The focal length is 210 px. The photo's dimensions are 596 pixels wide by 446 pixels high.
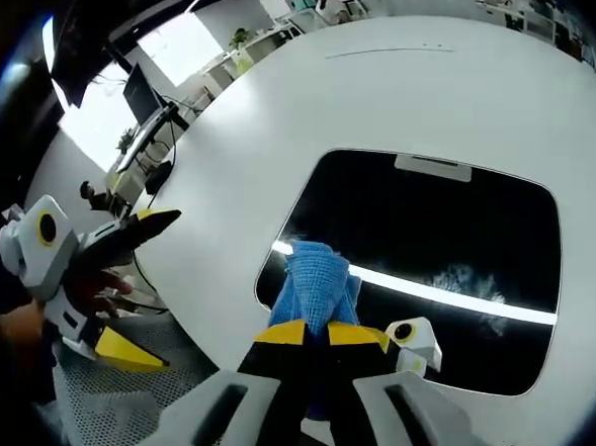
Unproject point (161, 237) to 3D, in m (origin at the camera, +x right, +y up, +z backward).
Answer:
(-0.234, -0.024, -0.309)

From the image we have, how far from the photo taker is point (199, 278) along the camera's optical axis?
0.692ft

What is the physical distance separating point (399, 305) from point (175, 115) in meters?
1.025

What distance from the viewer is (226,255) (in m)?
0.207

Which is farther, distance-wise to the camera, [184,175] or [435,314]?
[184,175]

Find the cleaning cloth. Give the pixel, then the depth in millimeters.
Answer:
[315, 282], 103 millimeters

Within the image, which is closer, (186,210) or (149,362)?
(149,362)

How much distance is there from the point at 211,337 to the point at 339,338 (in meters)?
0.143

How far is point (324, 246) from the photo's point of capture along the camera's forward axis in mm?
115

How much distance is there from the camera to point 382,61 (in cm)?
28.4

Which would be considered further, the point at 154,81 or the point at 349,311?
the point at 154,81

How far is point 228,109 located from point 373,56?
373mm

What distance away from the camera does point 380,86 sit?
238 millimetres

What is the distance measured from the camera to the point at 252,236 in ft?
0.665

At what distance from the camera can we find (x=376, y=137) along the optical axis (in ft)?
0.629

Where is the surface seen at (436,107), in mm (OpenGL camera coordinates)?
(155, 131, -176)

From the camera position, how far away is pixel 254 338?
0.149m

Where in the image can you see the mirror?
[429,272]

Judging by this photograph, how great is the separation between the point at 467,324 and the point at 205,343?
21.3 centimetres
